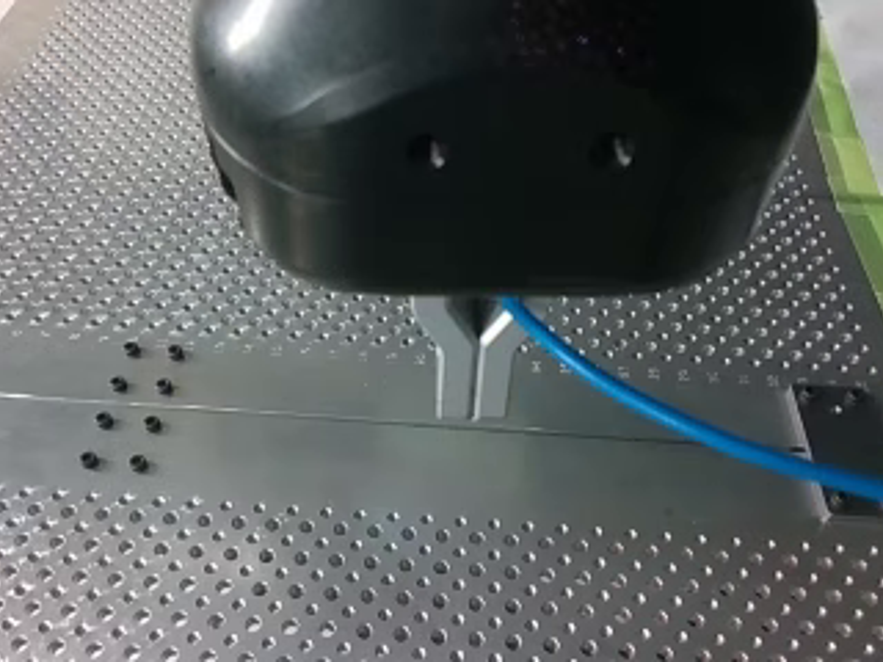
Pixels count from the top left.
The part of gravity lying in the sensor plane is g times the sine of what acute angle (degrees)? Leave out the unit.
43
